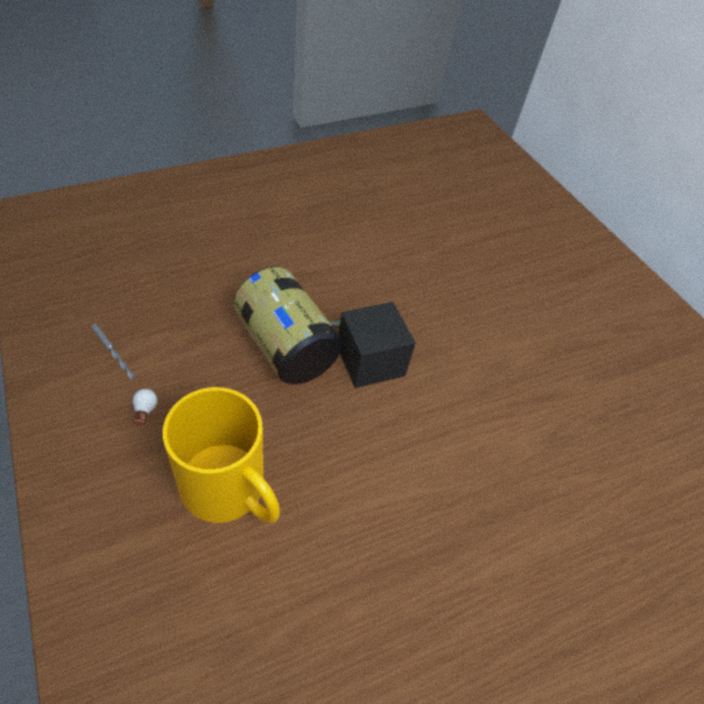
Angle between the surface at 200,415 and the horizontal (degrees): 90
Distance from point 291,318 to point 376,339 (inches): 3
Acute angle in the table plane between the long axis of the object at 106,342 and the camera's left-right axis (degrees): 48
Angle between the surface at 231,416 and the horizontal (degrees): 90
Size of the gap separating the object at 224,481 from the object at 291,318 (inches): 3
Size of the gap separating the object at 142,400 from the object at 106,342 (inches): 1
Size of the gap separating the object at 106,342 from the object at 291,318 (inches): 5
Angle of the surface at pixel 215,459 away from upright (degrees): 90
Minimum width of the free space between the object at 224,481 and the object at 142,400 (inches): 2
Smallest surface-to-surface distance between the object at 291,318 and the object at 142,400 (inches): 4
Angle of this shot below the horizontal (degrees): 51
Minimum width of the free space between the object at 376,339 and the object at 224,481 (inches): 5
